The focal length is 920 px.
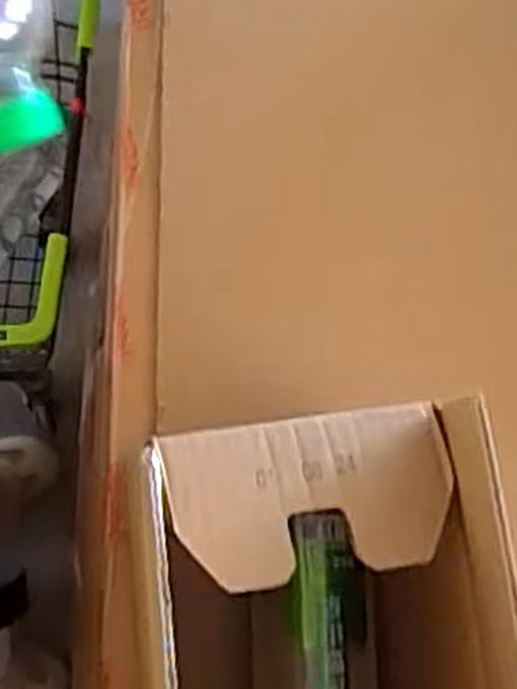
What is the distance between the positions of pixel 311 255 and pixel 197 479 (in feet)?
1.218

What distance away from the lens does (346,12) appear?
2.126 feet

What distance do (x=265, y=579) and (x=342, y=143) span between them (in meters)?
0.411

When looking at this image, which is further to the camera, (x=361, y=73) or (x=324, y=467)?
(x=361, y=73)

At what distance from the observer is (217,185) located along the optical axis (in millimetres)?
711

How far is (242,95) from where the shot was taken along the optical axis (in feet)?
2.230

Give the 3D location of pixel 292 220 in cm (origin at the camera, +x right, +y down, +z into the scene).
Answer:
(2.6, -9.8, 72.6)

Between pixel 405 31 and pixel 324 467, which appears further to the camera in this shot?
pixel 405 31

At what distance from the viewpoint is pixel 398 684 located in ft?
1.877

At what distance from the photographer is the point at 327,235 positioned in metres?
0.730

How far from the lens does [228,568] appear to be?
14.89 inches

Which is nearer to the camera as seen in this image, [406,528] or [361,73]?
[406,528]

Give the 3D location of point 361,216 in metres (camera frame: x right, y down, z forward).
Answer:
(0.079, -0.100, 0.725)

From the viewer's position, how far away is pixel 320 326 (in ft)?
2.431

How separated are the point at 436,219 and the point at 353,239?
0.207 feet

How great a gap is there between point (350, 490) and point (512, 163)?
382mm

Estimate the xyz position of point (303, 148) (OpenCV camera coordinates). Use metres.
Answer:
(0.034, -0.150, 0.704)

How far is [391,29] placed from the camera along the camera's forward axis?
0.654 m

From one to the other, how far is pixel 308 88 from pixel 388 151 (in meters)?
0.077

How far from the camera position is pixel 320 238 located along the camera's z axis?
73.1cm

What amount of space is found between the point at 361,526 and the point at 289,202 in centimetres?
37.8
